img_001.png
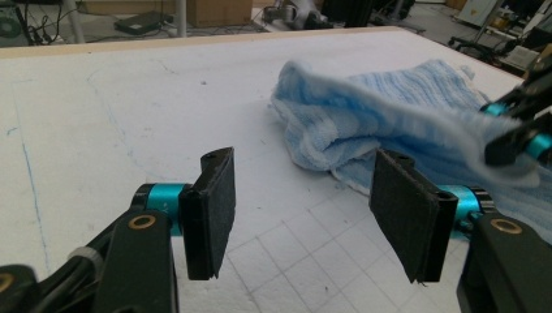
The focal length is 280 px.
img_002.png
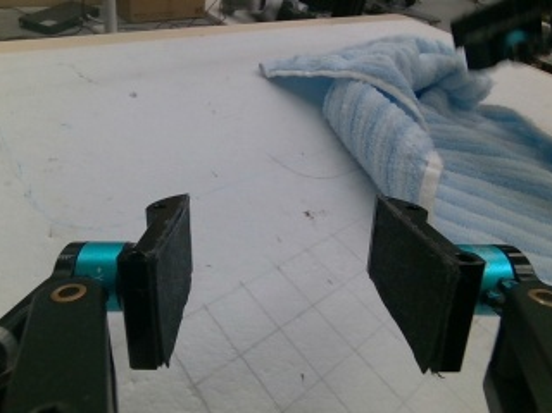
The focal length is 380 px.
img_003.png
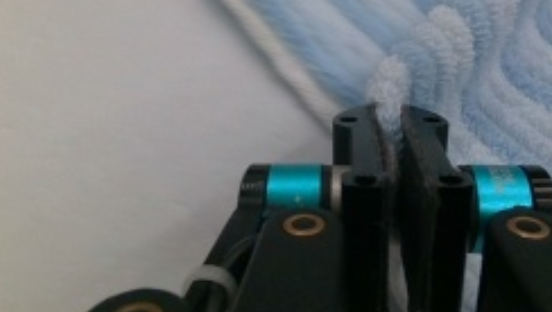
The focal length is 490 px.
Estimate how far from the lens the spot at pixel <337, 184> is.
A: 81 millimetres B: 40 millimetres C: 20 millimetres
A
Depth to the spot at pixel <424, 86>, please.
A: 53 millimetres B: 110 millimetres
B
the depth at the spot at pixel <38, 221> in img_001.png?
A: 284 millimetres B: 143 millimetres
B
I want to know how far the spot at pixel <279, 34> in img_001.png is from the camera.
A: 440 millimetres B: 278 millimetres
A
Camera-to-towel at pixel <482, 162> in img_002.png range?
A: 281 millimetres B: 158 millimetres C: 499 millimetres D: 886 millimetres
A
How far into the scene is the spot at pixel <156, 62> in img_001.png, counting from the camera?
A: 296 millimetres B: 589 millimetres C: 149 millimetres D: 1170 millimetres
A
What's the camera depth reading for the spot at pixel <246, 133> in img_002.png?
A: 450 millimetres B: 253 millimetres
B
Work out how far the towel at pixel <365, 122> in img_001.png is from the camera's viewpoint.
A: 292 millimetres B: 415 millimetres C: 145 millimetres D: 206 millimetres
D
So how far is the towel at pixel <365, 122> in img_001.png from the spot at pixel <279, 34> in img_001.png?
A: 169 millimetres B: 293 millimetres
B
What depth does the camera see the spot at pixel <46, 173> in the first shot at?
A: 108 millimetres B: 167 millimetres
B
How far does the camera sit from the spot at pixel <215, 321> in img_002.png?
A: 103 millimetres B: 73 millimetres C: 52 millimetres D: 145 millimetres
D
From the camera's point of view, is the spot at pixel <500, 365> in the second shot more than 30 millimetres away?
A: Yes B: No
A
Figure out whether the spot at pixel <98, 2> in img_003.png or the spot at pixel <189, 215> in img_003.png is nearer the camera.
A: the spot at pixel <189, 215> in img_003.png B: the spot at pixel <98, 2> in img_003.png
A
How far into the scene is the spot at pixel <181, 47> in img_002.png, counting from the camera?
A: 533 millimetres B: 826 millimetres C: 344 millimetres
C
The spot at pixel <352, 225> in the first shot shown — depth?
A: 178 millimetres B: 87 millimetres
A
